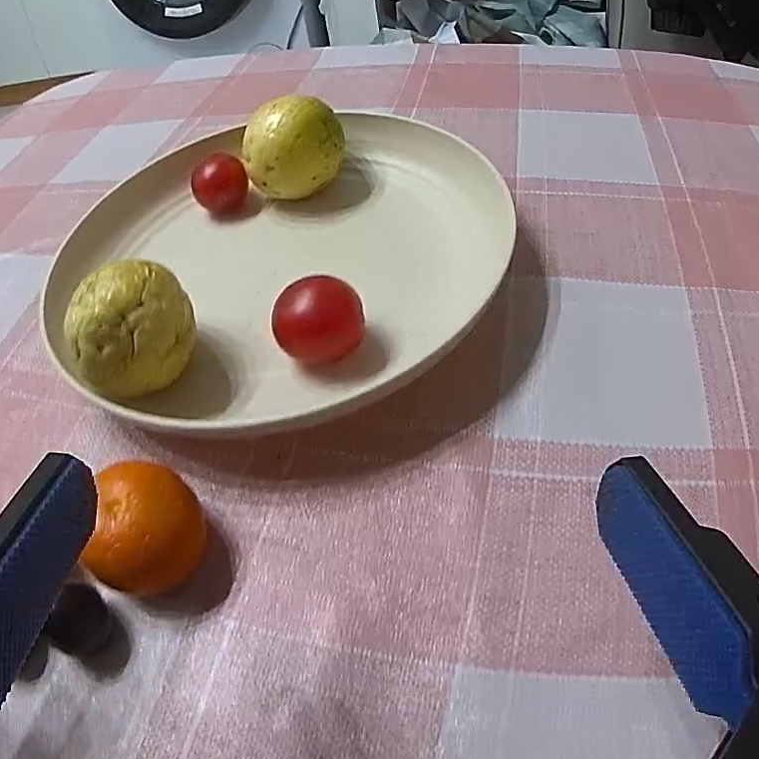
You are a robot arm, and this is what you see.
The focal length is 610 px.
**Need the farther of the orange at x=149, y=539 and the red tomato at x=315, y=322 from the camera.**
The red tomato.

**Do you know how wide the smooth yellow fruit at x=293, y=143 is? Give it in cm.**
That'd be about 4.7 cm.

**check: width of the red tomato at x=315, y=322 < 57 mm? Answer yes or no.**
yes

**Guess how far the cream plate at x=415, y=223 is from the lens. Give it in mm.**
Its depth is about 261 mm.

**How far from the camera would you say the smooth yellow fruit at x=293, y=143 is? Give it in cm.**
Its depth is about 26.1 cm.

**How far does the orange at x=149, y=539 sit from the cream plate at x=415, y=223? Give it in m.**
They're about 0.170 m apart.

